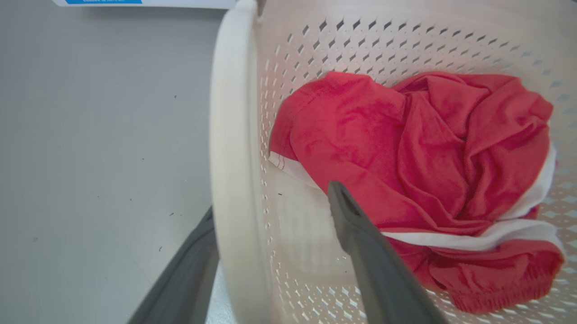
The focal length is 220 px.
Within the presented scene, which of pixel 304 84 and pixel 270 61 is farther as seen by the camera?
pixel 304 84

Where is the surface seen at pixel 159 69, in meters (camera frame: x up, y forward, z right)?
(0.109, 0.235, -0.138)

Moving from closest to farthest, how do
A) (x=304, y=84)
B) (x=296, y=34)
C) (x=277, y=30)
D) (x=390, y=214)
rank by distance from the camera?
(x=277, y=30), (x=296, y=34), (x=390, y=214), (x=304, y=84)

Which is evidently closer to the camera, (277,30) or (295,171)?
(277,30)

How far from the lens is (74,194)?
20.4 centimetres

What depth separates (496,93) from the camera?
17.7 cm

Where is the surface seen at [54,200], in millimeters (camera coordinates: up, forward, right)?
(-28, 201, -221)

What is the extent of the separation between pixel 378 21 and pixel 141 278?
0.295 m

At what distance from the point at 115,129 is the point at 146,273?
0.145 meters

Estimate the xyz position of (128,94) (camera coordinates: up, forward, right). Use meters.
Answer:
(0.080, 0.226, -0.165)

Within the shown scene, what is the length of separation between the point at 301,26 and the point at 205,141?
14.2 cm

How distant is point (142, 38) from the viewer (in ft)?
0.779

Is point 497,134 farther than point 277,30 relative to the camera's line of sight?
Yes

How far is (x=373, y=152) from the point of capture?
0.206 m

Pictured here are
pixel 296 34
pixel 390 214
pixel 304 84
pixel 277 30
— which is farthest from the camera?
pixel 304 84

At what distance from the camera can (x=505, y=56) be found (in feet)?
0.576

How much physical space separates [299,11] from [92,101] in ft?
0.740

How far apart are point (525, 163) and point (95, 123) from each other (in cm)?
37.3

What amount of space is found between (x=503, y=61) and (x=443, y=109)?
65 millimetres

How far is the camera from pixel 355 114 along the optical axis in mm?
211

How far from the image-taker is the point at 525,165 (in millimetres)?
151

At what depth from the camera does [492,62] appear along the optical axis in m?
0.183

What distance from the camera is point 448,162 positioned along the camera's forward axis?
179 millimetres
